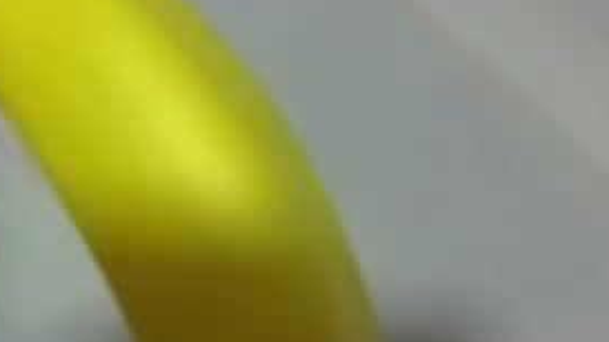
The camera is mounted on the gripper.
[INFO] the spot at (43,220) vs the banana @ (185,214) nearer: banana @ (185,214)
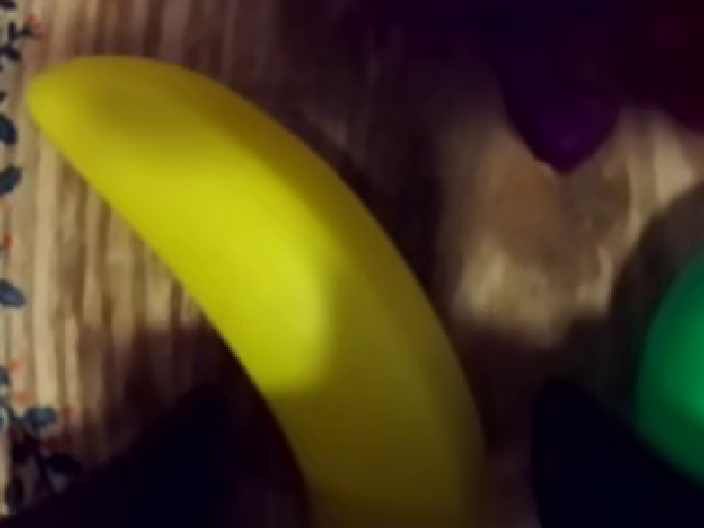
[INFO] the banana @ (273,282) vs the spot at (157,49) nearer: banana @ (273,282)
